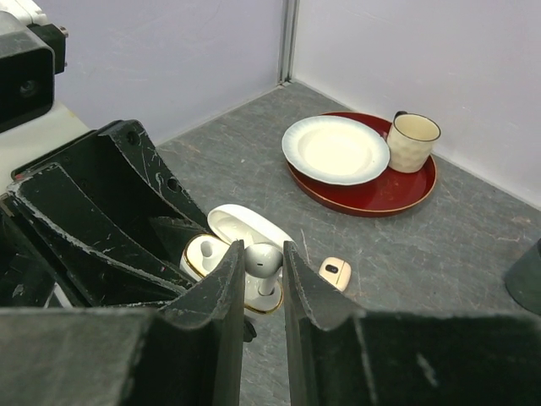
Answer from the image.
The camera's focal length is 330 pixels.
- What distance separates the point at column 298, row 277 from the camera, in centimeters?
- Maybe 10.0 centimeters.
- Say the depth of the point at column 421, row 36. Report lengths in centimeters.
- Roughly 65.1 centimeters from the viewpoint.
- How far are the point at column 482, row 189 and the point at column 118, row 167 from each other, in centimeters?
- The distance is about 68.8 centimeters.
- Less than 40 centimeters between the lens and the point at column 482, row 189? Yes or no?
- no
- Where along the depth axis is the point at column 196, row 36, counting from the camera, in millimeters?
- The camera is 689 millimeters from the point at column 196, row 36.
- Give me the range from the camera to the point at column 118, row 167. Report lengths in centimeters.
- About 17.7 centimeters.
